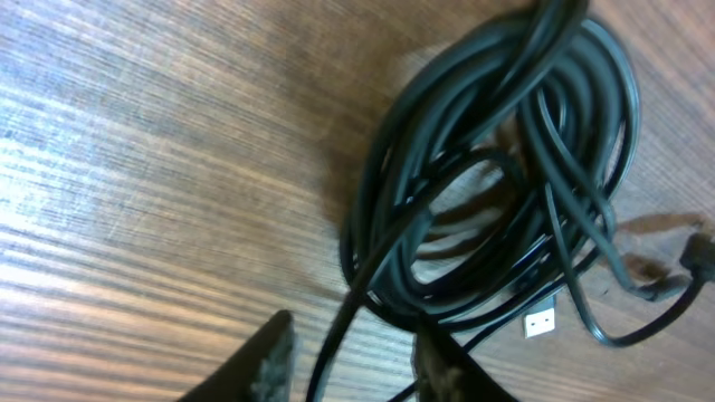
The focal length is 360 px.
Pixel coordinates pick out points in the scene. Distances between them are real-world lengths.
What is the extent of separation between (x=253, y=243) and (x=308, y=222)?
1.8 centimetres

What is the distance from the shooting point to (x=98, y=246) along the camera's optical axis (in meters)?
0.099

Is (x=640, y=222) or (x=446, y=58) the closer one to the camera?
(x=446, y=58)

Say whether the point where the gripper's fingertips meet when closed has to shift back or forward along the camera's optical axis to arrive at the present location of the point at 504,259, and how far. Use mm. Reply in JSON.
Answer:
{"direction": "forward", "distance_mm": 22}

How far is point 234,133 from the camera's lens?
9.3 cm

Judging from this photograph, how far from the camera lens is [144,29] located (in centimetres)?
7.7

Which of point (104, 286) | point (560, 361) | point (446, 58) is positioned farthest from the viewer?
point (560, 361)

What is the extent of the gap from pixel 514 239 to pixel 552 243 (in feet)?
0.042

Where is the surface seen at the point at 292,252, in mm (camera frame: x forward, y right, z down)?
(115, -21, 16)

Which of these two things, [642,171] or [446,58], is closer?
[446,58]

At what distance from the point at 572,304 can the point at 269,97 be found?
159 millimetres

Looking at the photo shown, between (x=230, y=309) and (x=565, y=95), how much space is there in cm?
12.0

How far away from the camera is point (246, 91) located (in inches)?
3.48

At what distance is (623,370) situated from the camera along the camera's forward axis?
210mm

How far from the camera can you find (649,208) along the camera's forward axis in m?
0.145

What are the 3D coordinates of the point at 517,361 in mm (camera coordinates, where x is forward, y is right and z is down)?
(178, 79, 79)

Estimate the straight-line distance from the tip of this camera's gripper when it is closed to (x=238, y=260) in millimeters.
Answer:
43

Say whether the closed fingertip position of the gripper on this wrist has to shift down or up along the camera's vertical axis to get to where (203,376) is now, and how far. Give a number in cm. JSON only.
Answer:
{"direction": "down", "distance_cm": 3.1}

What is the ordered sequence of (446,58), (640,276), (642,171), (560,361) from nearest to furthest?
(446,58) → (642,171) → (640,276) → (560,361)

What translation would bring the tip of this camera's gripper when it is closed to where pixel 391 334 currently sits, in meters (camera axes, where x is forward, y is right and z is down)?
(0.049, 0.014, 0.019)

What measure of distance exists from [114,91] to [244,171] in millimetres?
34

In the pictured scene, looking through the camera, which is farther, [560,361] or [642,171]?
[560,361]

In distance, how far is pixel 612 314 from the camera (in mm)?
177

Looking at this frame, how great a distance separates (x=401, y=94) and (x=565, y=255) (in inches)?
3.09

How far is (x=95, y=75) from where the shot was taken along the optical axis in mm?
79

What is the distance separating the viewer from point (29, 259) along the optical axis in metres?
0.096

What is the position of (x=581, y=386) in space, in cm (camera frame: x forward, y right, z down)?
(20.8, 12.9, 10.7)
